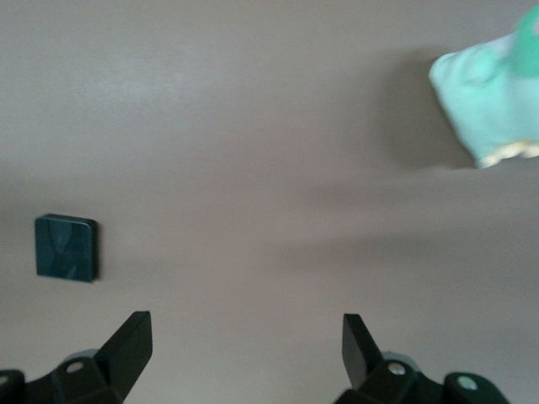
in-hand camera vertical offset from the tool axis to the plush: Up by 6.0 inches.
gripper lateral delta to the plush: Right by 8.0 inches.
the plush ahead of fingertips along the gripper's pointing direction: 5.6 inches.
